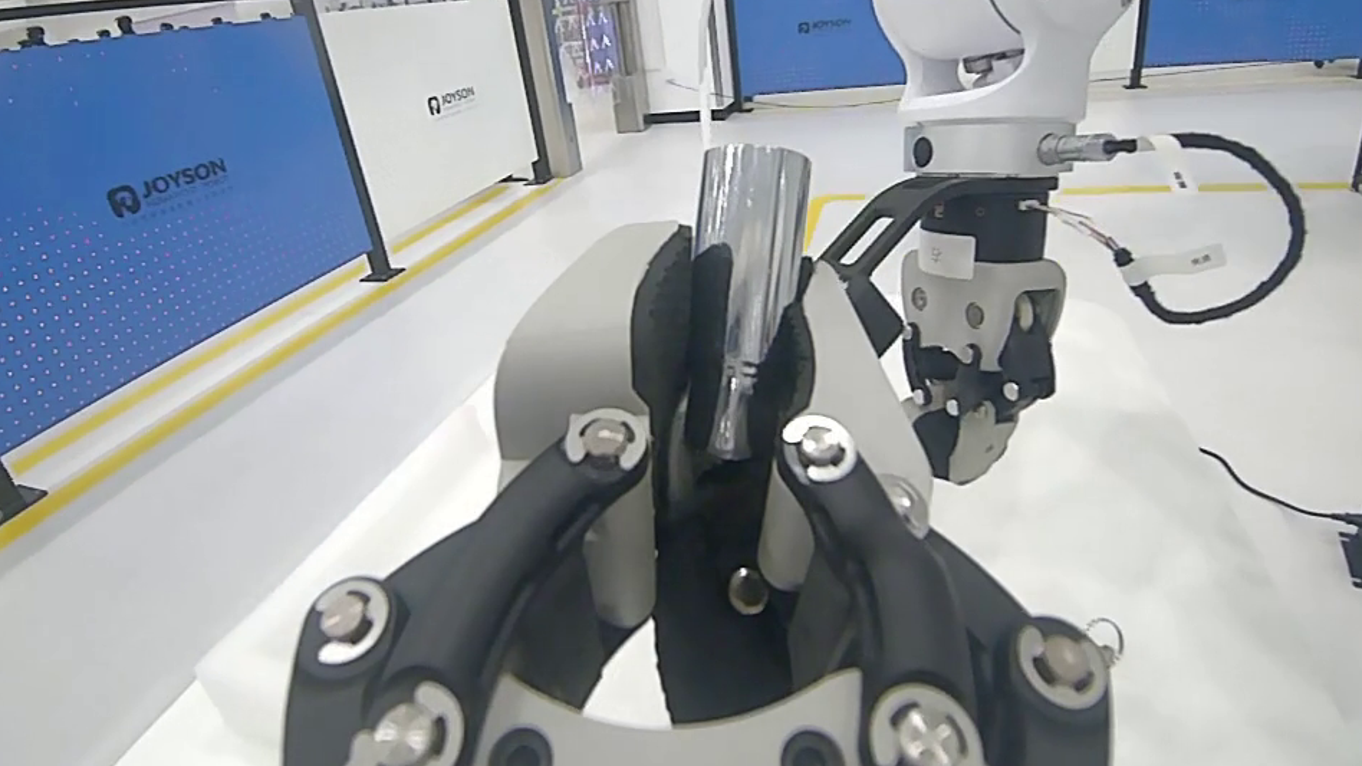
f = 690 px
The real width of the smooth chrome cylinder near (750, 213) is roughly 1.5 cm.
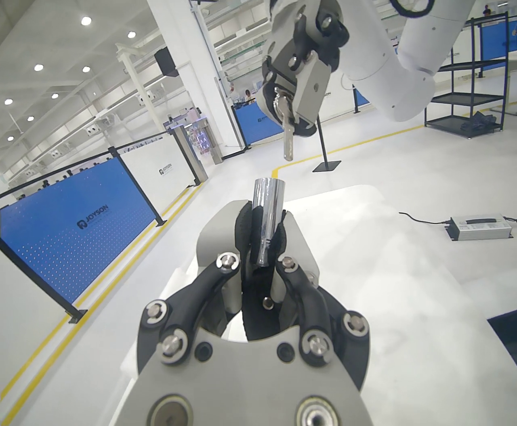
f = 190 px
The real width of the shiny chrome cylinder is roughly 1.5 cm.
